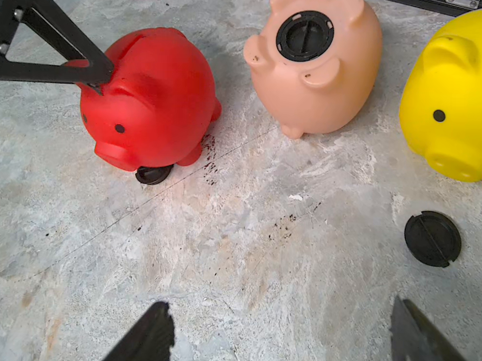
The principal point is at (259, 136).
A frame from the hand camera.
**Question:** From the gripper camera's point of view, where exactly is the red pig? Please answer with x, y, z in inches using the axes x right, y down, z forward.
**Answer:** (-3.8, -0.4, 10.0)

